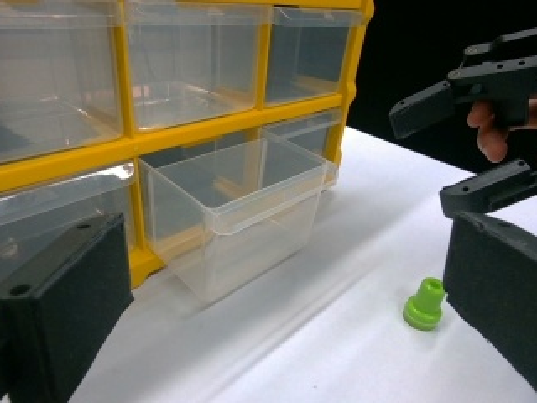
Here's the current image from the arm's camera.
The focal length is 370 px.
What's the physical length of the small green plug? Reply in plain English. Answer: About 4.1cm, I think.
